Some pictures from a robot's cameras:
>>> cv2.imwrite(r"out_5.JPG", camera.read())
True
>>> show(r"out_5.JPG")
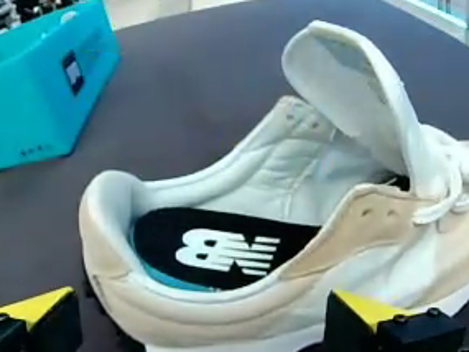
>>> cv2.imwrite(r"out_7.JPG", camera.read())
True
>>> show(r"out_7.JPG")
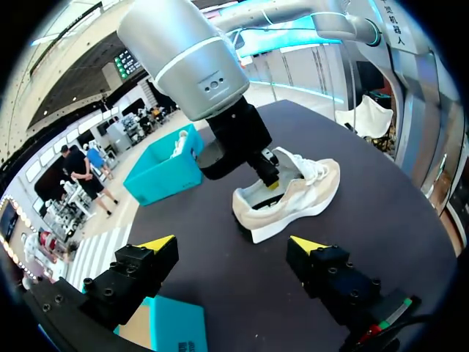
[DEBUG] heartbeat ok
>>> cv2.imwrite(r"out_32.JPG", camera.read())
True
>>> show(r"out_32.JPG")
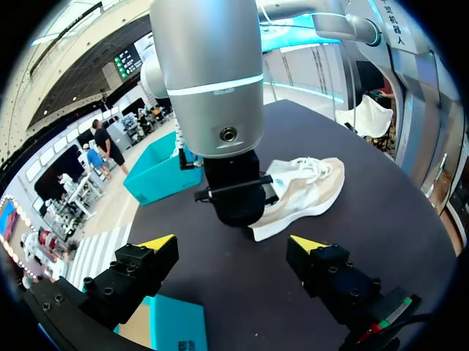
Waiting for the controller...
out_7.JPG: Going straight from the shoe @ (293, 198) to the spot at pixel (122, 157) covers 730.8 cm.
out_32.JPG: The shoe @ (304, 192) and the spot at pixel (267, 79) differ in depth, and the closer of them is the shoe @ (304, 192).
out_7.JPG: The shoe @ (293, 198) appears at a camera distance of 27.4 cm.
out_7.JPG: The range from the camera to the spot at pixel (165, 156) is 84.8 cm.
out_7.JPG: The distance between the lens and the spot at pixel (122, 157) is 553.7 cm.
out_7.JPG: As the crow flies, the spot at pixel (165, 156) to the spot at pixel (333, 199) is 85.3 cm.
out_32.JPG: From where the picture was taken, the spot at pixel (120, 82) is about 490.3 cm away.
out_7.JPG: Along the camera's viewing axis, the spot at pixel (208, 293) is 26.0 cm out.
